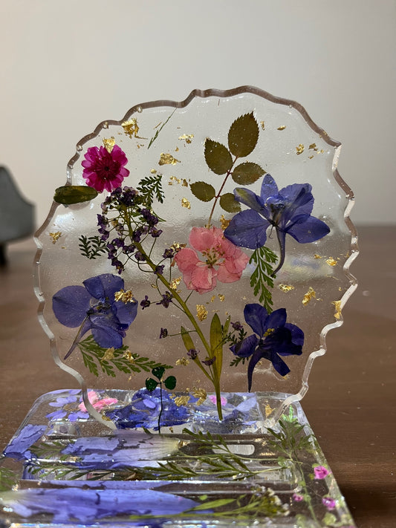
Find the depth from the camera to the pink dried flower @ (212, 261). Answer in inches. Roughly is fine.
The camera is 11 inches from the pink dried flower @ (212, 261).

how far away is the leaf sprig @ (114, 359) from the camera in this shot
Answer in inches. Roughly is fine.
It's roughly 11 inches from the lens.

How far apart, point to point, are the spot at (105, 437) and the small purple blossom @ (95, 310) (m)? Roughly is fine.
0.04 metres or so.

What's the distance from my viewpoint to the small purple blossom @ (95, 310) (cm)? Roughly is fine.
Approximately 28 centimetres.

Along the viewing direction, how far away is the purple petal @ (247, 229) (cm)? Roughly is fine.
I'd estimate 27 centimetres.

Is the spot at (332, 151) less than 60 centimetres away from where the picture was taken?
yes

